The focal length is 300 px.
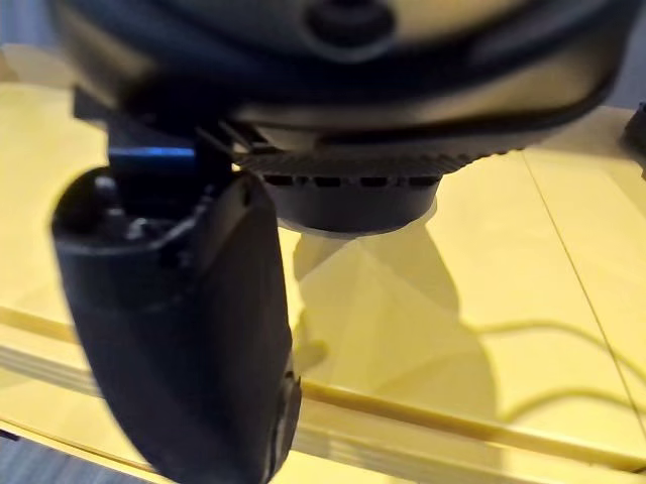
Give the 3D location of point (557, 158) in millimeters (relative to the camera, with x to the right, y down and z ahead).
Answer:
(193, -78, 261)

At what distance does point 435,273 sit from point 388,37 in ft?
0.468

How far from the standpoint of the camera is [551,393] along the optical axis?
0.415 feet

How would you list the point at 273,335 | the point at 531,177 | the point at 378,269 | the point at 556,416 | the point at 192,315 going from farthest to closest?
the point at 531,177
the point at 378,269
the point at 556,416
the point at 273,335
the point at 192,315

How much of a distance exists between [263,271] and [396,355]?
93mm

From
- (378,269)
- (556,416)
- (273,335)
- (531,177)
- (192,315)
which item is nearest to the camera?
(192,315)

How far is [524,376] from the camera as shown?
0.131 meters

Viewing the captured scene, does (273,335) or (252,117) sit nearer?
(252,117)

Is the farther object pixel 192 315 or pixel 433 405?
pixel 433 405

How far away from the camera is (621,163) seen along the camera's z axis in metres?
0.258

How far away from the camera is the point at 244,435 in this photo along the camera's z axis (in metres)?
0.061

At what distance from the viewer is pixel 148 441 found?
0.053 m

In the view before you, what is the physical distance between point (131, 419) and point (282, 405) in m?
0.036

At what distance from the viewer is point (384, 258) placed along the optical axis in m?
0.177

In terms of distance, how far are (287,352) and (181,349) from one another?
0.037 meters

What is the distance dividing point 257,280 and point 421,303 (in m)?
0.113

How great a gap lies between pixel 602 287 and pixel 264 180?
0.188 meters

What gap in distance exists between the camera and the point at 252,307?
6.1 cm

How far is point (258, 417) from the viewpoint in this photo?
65 millimetres

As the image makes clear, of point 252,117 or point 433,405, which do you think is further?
point 433,405

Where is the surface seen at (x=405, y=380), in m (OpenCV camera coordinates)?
(0.031, 0.055, 0.128)

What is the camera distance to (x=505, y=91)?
0.160 feet

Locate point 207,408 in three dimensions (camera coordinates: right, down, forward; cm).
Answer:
(-2.1, 2.8, 5.3)
